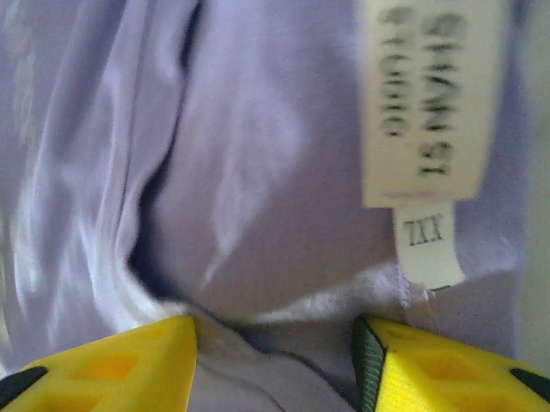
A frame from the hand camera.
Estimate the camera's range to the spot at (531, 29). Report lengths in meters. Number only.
0.066

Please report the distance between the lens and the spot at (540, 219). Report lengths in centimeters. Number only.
7.1

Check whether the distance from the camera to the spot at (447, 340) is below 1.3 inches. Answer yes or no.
No

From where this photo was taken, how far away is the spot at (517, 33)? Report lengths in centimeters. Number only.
6.7

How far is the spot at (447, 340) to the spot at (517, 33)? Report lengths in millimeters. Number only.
66

